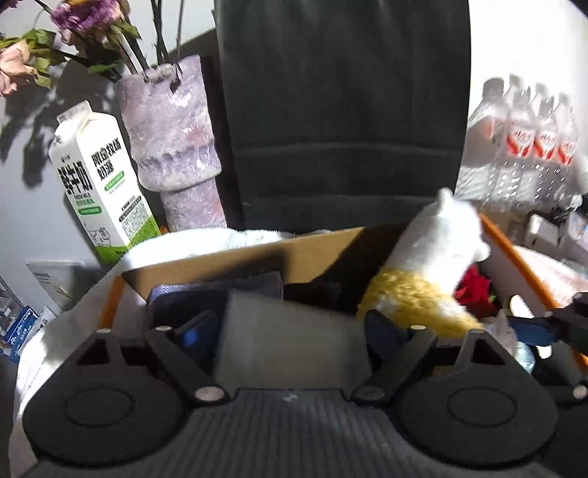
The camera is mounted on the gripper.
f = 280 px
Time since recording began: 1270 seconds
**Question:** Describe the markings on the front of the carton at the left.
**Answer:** Bold black lettering on white

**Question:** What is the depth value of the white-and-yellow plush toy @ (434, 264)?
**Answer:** 0.151 m

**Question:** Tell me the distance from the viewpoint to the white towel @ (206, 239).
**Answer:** 0.267 m

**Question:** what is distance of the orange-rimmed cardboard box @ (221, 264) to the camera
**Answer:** 0.200 m

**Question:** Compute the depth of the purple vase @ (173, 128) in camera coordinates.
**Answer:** 0.254 m

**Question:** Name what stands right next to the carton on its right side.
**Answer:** A pale purple vase

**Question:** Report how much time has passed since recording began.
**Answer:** 1270 seconds

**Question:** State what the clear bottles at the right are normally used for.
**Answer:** They are normally used for holding water or other drinks.

